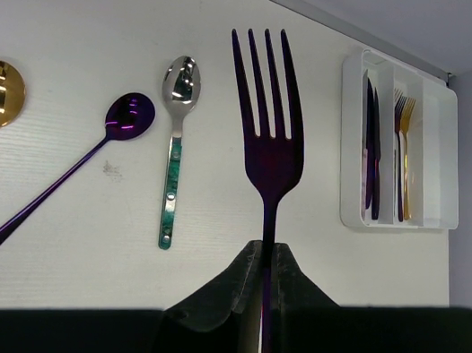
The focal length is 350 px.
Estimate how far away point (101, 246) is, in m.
0.346
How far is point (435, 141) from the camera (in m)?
0.673
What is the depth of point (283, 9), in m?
0.485
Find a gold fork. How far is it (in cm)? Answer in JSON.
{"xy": [409, 105], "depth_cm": 61.8}
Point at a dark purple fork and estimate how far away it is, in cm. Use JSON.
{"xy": [274, 159], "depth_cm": 13.3}
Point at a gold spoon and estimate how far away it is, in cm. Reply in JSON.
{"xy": [11, 82], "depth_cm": 29.2}
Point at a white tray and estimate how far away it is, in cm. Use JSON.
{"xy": [433, 181], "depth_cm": 66.3}
